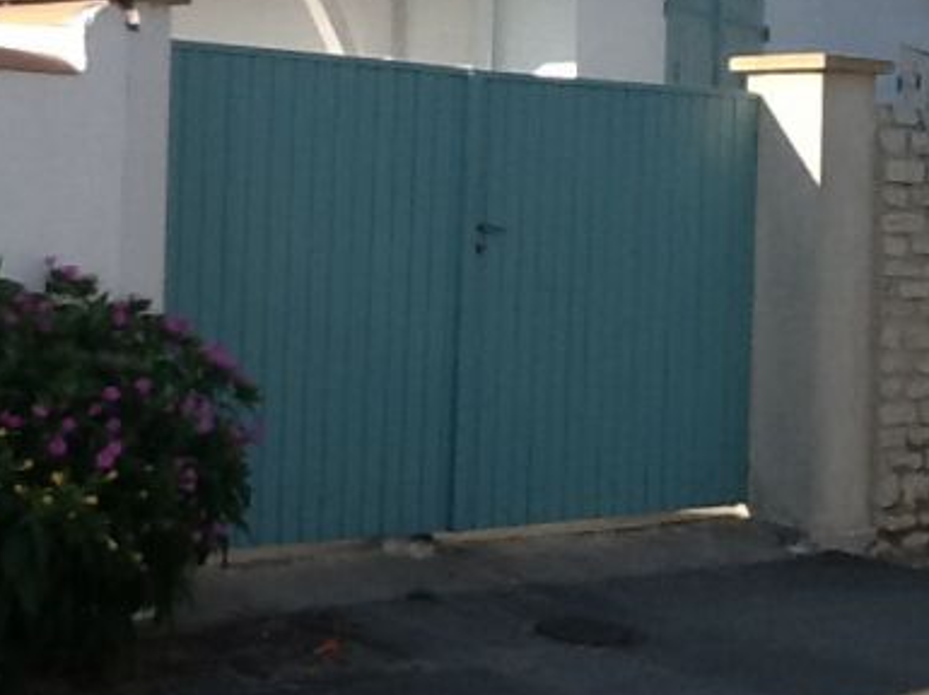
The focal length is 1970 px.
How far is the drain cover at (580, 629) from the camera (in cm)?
710.9
